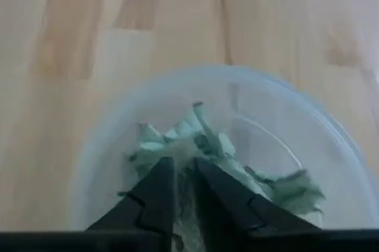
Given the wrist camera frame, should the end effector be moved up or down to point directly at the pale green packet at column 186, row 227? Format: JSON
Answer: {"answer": "down"}
